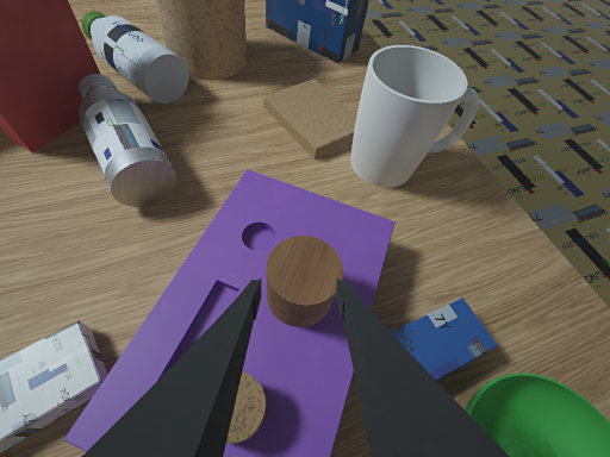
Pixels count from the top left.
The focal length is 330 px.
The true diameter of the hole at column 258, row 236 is 23 mm.
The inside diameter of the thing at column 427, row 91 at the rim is 67 mm.
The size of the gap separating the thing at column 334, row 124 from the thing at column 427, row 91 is 5 mm.
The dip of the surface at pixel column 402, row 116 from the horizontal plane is 89 deg.
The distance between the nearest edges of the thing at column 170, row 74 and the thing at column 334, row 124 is 78 mm.
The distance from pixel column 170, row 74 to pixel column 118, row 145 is 121 mm.
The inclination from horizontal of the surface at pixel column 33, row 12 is 90 deg.
